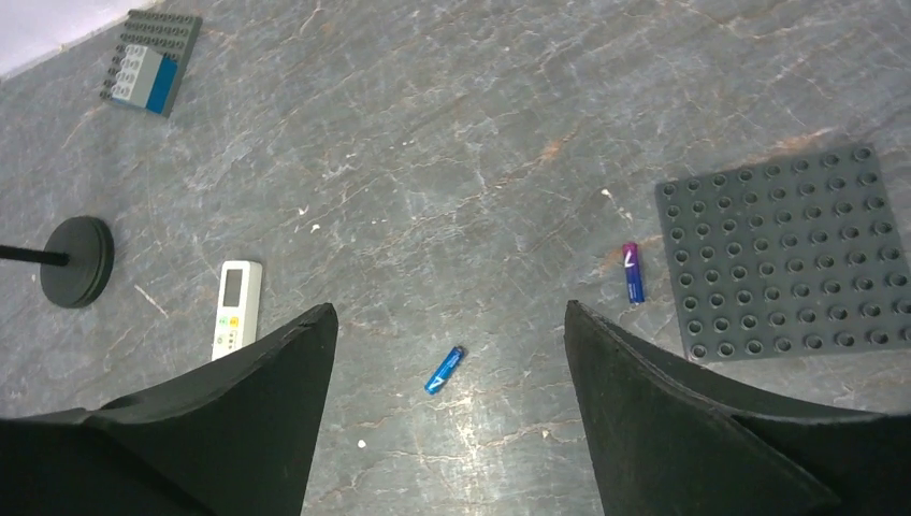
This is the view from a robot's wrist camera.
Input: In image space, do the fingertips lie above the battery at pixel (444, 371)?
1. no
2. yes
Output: 2
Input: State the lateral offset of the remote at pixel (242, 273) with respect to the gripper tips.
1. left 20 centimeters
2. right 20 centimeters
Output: 1
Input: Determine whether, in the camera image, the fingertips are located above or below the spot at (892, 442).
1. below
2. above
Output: 2
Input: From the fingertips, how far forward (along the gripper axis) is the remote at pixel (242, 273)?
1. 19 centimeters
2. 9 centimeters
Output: 1
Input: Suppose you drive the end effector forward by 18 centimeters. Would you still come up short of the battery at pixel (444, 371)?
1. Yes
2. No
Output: 2
